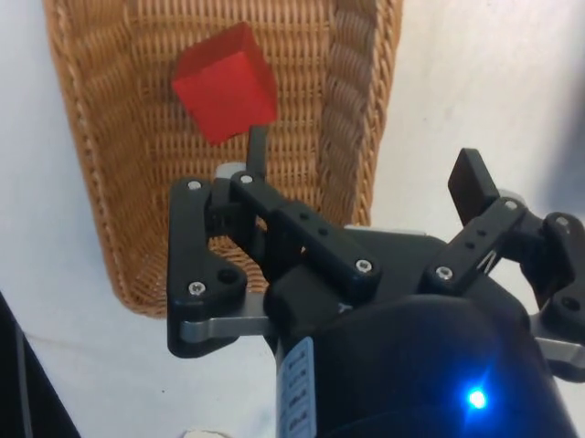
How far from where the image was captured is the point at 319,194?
452 millimetres

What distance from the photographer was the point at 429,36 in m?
0.384

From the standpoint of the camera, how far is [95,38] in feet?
1.116

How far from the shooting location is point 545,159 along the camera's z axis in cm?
45.3

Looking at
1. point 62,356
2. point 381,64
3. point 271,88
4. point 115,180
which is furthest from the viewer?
point 62,356

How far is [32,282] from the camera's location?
0.530 metres

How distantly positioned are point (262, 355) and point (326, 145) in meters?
0.288

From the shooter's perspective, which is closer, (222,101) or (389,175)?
(222,101)

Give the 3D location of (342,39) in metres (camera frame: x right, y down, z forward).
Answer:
(0.031, -0.123, 0.364)

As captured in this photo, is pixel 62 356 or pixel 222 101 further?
pixel 62 356

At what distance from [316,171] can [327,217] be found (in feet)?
0.130

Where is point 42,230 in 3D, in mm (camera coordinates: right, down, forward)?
(-220, 1, 488)

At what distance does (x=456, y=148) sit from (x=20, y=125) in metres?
0.336

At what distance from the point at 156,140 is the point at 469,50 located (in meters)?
0.234

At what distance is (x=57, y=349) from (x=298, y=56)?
0.416m

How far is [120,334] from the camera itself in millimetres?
584

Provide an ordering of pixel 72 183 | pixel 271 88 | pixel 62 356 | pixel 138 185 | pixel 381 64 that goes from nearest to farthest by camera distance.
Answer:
pixel 381 64 → pixel 271 88 → pixel 138 185 → pixel 72 183 → pixel 62 356

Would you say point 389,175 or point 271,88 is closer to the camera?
point 271,88

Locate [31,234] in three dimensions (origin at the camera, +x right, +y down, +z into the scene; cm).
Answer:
(-23.0, 0.5, 49.1)

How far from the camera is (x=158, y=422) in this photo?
696mm

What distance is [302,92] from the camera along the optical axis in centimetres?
39.6

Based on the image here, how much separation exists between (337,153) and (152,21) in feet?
0.501

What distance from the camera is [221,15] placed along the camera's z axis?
36.2 centimetres
